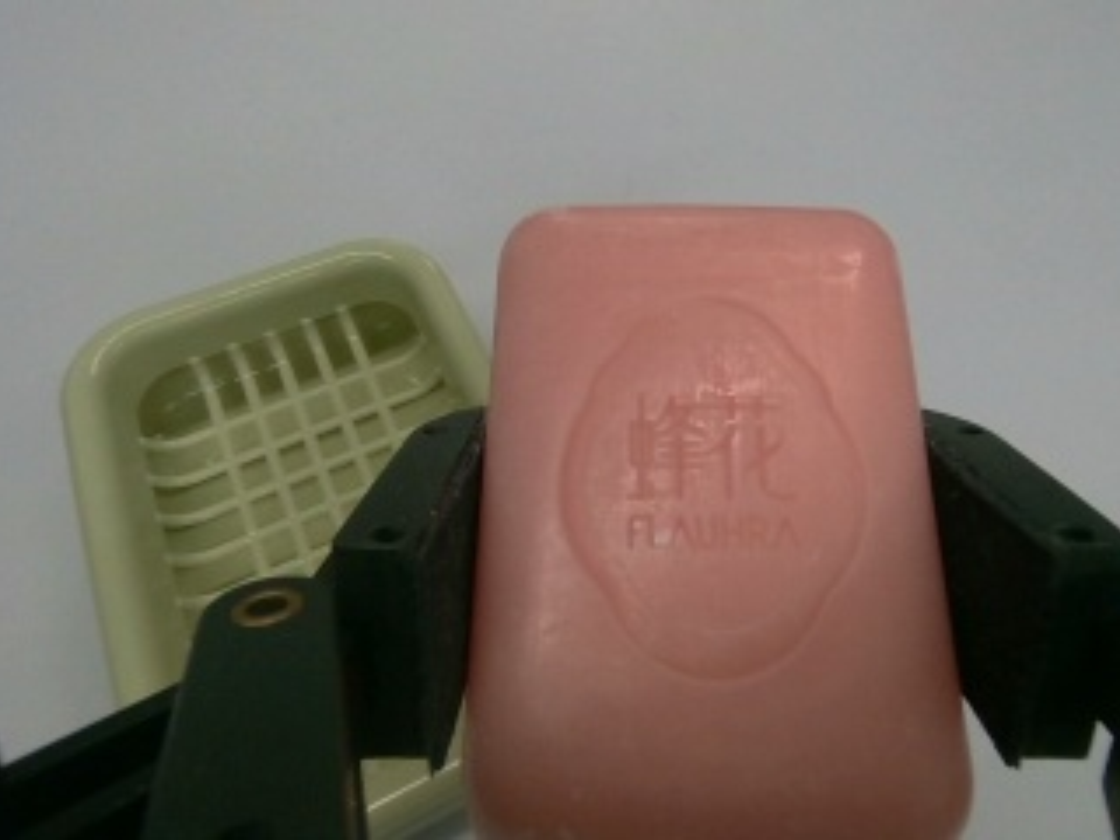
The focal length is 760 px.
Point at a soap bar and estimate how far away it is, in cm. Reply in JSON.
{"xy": [712, 677], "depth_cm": 7.0}
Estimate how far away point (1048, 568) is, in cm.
6.5
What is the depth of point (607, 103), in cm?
25.6
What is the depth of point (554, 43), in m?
0.27
